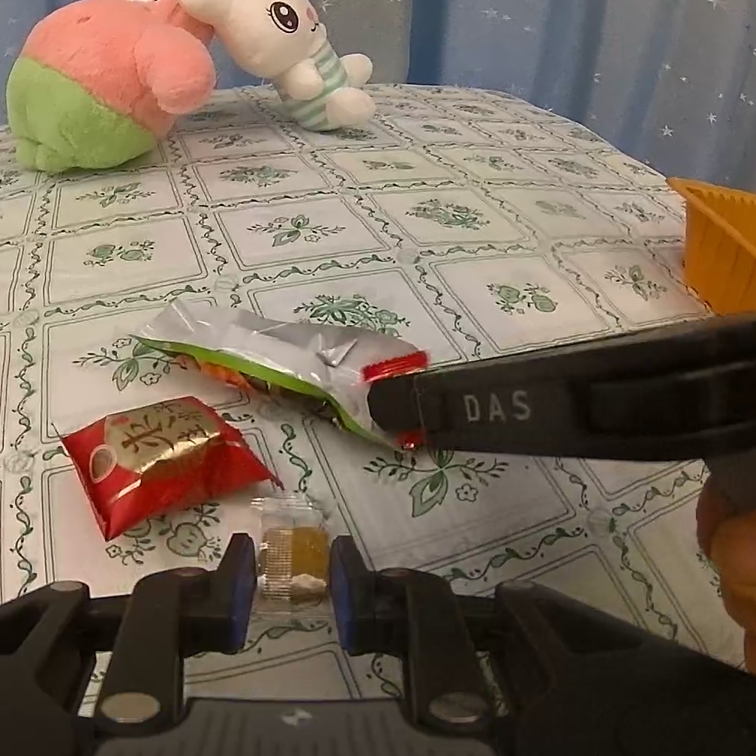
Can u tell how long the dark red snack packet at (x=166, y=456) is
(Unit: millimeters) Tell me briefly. close to 52 mm
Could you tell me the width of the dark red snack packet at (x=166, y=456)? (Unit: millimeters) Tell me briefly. That'd be about 34 mm.
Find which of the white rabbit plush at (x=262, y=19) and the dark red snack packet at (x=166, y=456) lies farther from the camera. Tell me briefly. The white rabbit plush is further away.
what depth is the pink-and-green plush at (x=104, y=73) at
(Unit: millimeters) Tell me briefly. The camera is 306 mm from the pink-and-green plush at (x=104, y=73).
